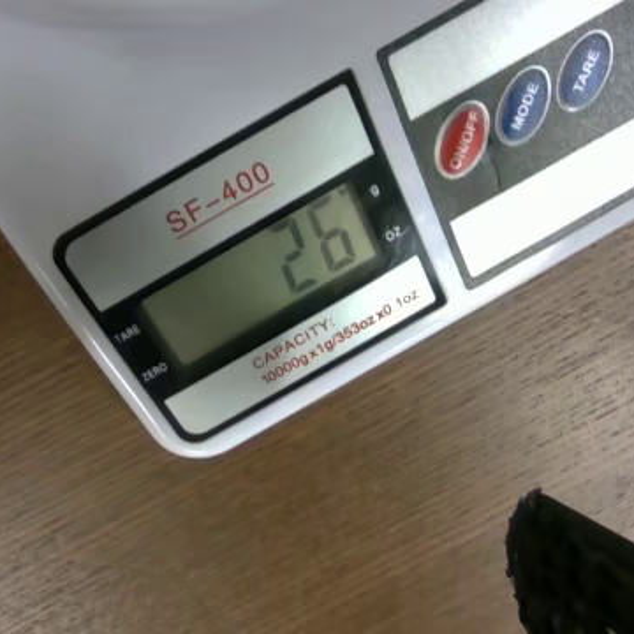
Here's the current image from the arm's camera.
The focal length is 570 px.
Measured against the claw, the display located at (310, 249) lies right.
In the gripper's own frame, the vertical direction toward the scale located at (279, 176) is up.
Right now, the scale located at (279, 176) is 6cm from the gripper tips.
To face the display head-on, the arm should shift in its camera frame up.
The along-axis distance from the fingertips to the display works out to 4cm.
